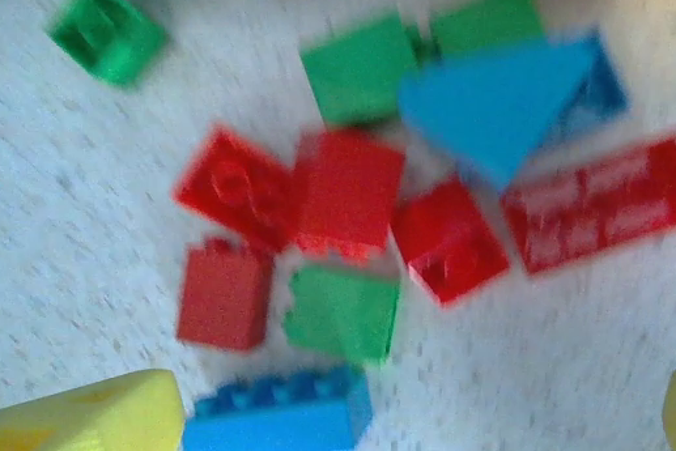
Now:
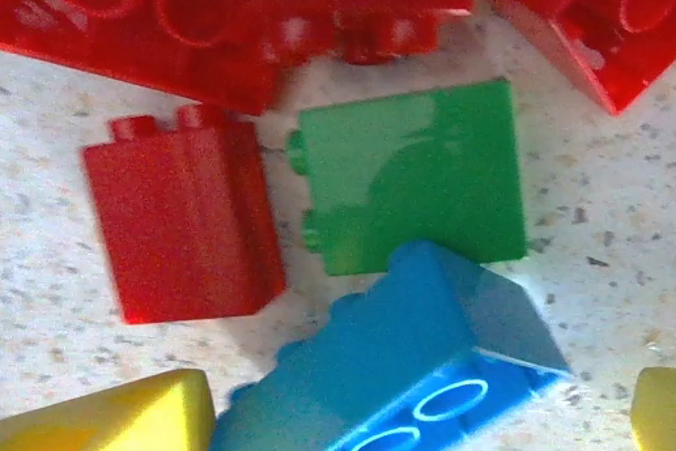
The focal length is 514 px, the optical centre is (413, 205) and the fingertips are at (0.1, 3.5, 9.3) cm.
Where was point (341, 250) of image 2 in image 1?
[298, 334]
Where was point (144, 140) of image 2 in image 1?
[221, 253]
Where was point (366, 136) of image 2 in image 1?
[327, 286]
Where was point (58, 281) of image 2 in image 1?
[135, 305]
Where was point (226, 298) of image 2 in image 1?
[234, 341]
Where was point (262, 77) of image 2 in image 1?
[287, 242]
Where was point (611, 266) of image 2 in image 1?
[428, 381]
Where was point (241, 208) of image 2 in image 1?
[256, 298]
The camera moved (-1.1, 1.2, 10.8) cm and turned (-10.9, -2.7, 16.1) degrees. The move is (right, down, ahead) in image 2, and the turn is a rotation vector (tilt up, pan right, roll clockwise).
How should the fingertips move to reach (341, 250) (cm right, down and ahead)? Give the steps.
Match in image 1: (298, 334)
Lens distortion: small, but the parallax is too slight for a reliable depth
Depth by eye ≈ 9.6 cm
Right of the camera = (x - centre x) * depth / focal length = (341 - 413) * 9.6 / 514 = -1.3 cm
Down from the camera = (y - centre y) * depth / focal length = (250 - 205) * 9.6 / 514 = 0.8 cm
Offset = (right, down, depth) - fingertips = (-1.3, 0.8, 9.6) - (0.1, 3.5, 9.3) = (-1.4, -2.7, 0.3) cm
Would closing now pinch that exact spot? no
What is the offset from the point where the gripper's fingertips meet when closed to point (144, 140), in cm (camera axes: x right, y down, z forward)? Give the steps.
Match in image 1: (221, 253)
Lens distortion: small
With the camera's turn undone = (221, 253) rotated by (10.9, 2.7, -16.1) degrees = (256, 203)
Shift in x = 256 - 144 = 112 px
Pixels from centre = 256 - 413 = -157 px
Depth = (focal length * move right - pixels from centre * move ahead) / shift = (514 * (-1.1) - (-157) * 10.8) / 112 = (-565.4 - (-1695.6)) / 112 = 1130.2 / 112 = 10.1 cm
Right of the camera = (x - centre x) * depth / focal length = (144 - 413) * 10.1 / 514 = -5.3 cm
Down from the camera = (y - centre y) * depth / focal length = (140 - 205) * 10.1 / 514 = -1.3 cm
Offset = (right, down, depth) - fingertips = (-5.3, -1.3, 10.1) - (0.1, 3.5, 9.3) = (-5.4, -4.8, 0.8) cm
Would closing now pinch that exact spot? no
